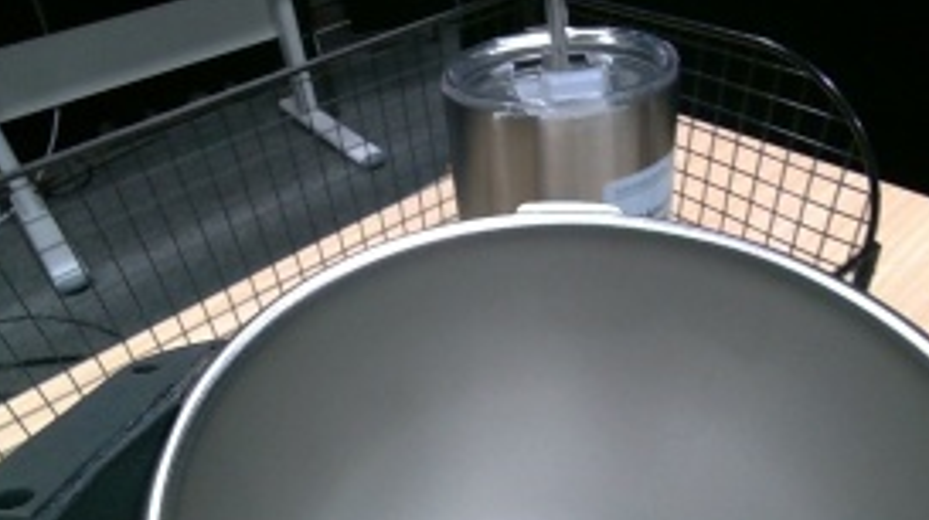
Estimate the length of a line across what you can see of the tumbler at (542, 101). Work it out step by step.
True size ≈ 7.9 cm
Edges: (444, 101), (675, 101)
Apparent size = 675 − 444 = 231 px
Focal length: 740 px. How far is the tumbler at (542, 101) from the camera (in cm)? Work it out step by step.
Depth = focal length × true size / apparent size = 740 × 7.9 / 231 = 25.3 cm
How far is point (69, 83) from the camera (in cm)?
171.1
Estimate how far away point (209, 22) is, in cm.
184.0
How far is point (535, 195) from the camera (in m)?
0.26
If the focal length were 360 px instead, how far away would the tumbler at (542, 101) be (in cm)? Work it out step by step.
Depth = focal length × true size / apparent size = 360 × 7.9 / 231 = 12.3 cm
